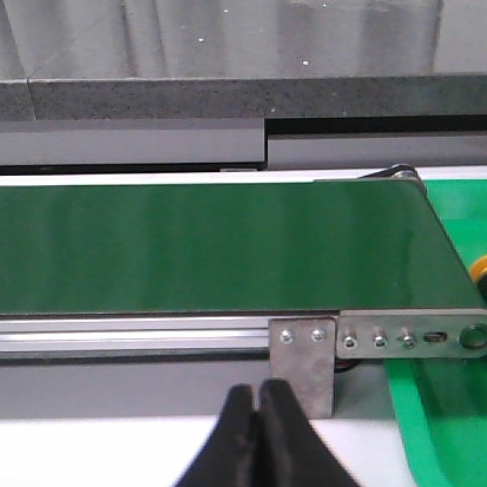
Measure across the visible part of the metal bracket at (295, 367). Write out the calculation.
Real span ≈ 3.3 cm
Endpoints: (269, 367), (334, 367)
Span in the image = 334 - 269 = 65 px
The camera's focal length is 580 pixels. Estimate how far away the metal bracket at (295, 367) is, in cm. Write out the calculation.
Depth = focal length * real span / span in the image = 580 * 3.3 / 65 = 29.4 cm
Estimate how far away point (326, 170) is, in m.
0.61
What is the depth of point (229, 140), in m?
0.59
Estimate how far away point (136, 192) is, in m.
0.40
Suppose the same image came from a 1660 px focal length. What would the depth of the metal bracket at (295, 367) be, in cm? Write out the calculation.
Depth = focal length * real span / span in the image = 1660 * 3.3 / 65 = 84.3 cm
